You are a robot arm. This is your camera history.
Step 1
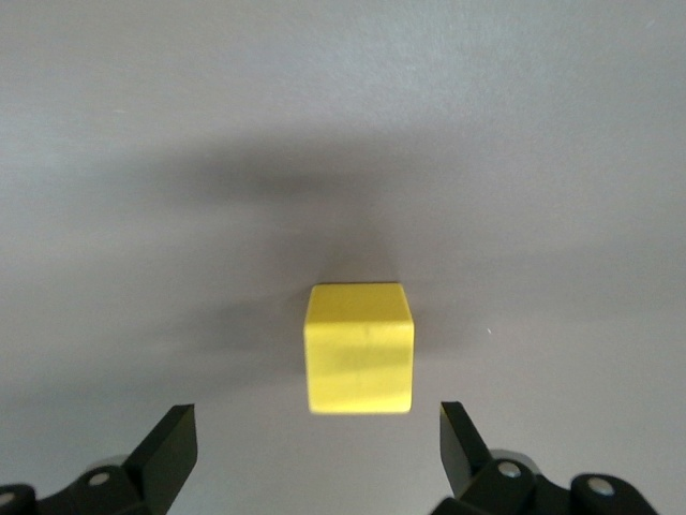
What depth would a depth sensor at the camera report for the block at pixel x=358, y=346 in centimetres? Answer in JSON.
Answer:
{"answer_cm": 19.0}
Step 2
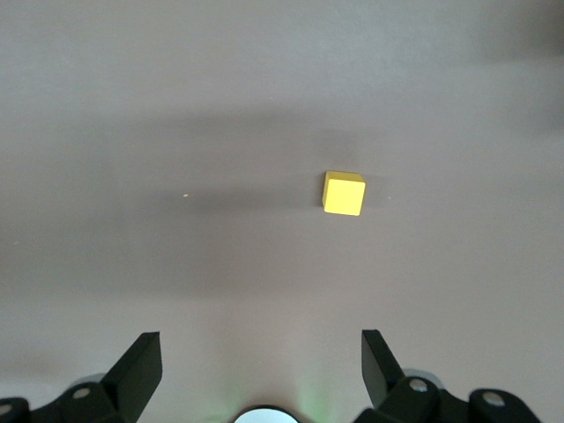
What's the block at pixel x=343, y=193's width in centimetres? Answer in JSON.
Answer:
{"answer_cm": 5.9}
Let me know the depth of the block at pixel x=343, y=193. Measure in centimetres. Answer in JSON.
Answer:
{"answer_cm": 47.7}
